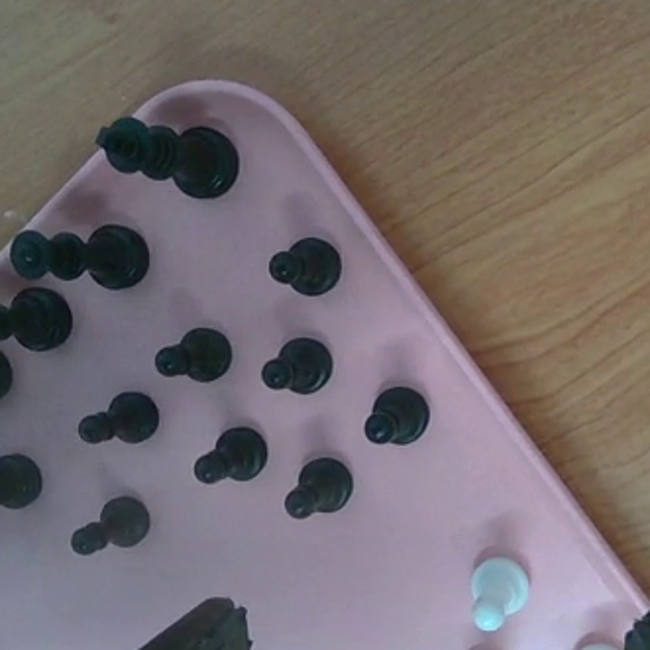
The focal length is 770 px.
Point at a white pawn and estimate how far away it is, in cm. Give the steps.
Pixel: (501, 584)
Edges: (474, 594), (527, 594)
Size in the image = 527 - 474 = 53 px
Real size: about 1.4 cm
Depth = focal length * real size / size in the image = 770 * 1.4 / 53 = 20.3 cm
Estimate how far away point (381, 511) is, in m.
0.22
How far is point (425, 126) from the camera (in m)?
0.20
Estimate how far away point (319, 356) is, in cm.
21.3
